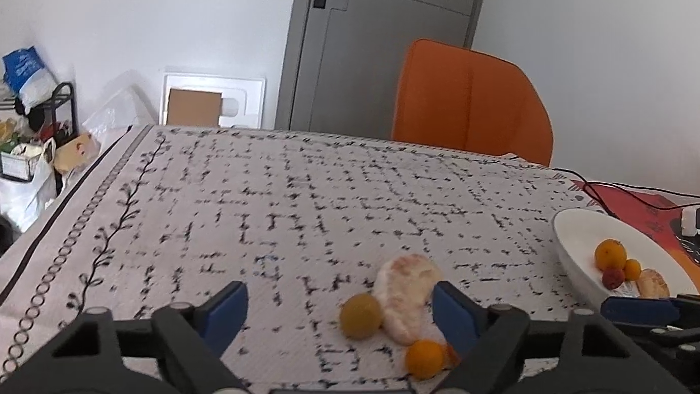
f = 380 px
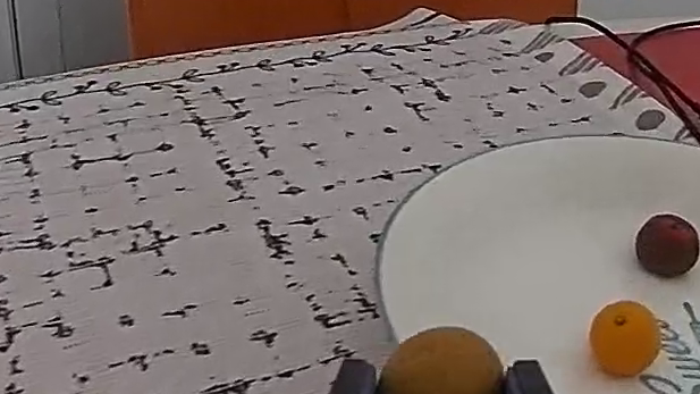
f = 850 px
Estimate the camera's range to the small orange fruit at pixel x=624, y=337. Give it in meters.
0.272
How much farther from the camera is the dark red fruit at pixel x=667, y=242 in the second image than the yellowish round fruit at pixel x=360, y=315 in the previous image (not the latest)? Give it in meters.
0.103
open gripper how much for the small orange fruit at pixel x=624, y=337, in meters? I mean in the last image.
0.024
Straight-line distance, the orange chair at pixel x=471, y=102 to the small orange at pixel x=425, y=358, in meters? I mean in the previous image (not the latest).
0.785
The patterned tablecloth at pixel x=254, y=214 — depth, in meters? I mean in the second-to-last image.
0.324
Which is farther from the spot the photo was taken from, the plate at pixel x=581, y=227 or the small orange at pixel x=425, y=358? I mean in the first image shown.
plate
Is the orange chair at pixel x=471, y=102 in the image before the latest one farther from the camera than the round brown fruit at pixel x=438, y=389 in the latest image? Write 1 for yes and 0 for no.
1
